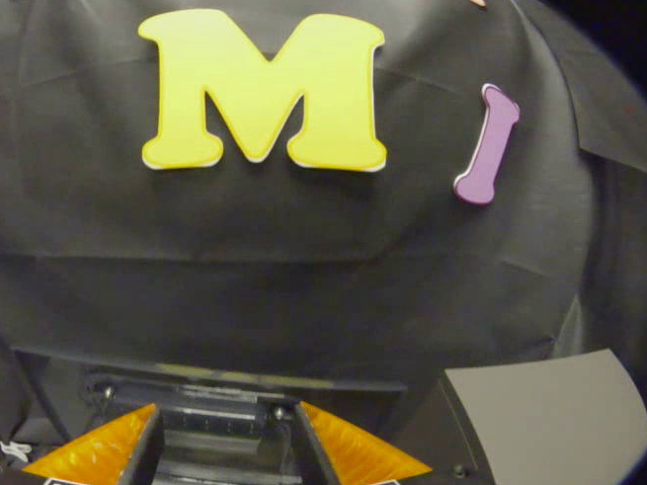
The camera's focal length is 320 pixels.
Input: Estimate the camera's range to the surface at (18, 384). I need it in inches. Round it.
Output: 18 inches
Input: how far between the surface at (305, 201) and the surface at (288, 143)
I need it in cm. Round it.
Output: 10 centimetres
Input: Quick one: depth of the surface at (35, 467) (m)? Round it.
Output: 0.04 metres
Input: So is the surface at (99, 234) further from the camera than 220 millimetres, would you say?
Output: yes
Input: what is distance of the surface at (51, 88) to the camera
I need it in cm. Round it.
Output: 30 centimetres
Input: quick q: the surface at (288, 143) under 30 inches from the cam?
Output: yes
